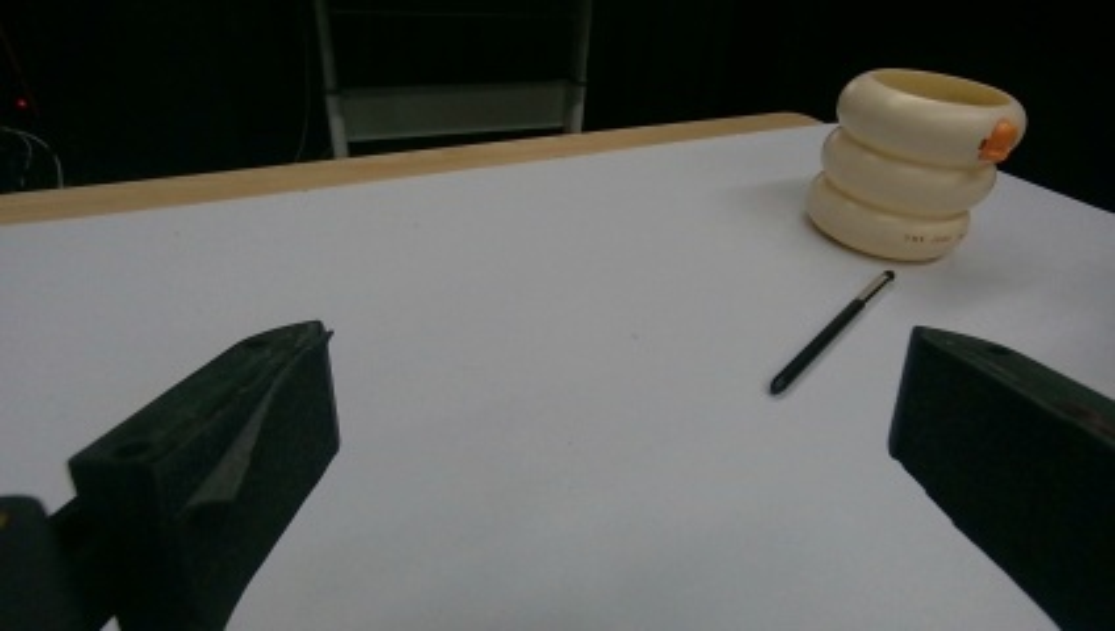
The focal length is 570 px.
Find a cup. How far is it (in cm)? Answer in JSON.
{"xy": [932, 124], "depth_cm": 31.9}
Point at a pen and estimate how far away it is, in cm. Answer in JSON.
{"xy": [845, 316], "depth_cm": 31.1}
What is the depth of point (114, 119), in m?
1.479
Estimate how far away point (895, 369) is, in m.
0.288
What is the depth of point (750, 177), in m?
0.480
